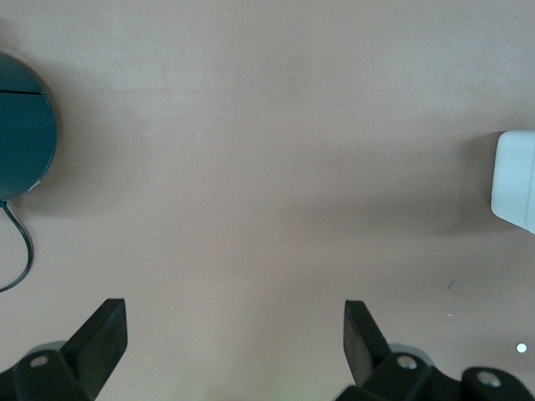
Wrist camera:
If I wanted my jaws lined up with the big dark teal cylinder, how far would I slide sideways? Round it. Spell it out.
left by thirty-one centimetres
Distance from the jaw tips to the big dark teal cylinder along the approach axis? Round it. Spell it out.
thirty centimetres
